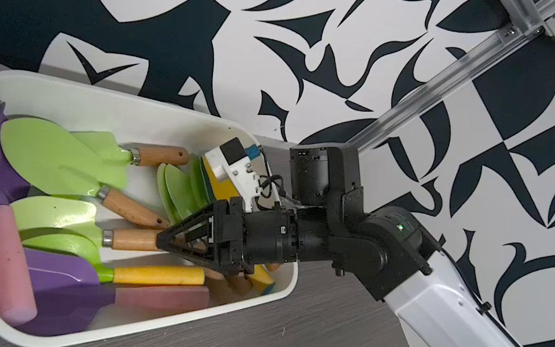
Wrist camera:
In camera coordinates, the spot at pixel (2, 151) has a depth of 33 cm.
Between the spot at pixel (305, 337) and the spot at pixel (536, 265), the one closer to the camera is the spot at pixel (305, 337).
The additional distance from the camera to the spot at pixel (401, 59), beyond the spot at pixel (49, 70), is 25 cm.
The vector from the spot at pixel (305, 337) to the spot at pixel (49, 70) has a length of 49 cm.
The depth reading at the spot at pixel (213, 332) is 43 cm.
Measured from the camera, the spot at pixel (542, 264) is 64 cm away.
